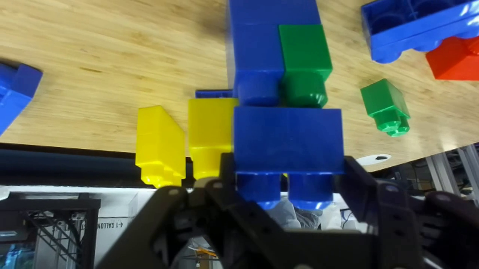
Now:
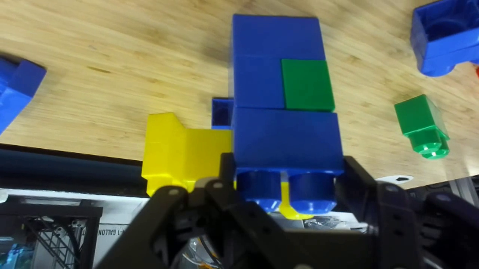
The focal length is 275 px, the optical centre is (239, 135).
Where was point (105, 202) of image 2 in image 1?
[103, 194]
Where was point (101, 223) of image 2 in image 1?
[99, 217]
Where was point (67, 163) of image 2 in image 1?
[64, 159]
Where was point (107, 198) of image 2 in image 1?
[104, 191]
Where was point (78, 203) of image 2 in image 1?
[76, 197]
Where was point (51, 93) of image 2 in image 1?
[47, 93]
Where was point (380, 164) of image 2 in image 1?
[358, 144]
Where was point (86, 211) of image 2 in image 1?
[84, 204]
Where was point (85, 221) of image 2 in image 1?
[85, 214]
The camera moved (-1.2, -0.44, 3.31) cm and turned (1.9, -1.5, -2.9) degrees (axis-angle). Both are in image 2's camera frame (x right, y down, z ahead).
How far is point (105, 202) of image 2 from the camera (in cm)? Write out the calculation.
Same point in image 1: (103, 194)
Lens distortion: small
Without the rotation = (103, 194) rotated by (-1.9, 1.5, 2.9) degrees = (108, 196)
Parallax in y = 196 - 202 = -6 px, too small to triangulate
Depth by eye ~ 58.2 cm
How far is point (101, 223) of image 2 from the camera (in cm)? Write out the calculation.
Same point in image 1: (99, 217)
Lens distortion: small
Without the rotation = (99, 217) rotated by (-1.9, 1.5, 2.9) degrees = (102, 219)
Parallax in y = 219 - 223 = -4 px, too small to triangulate
Depth by eye ~ 90.0 cm
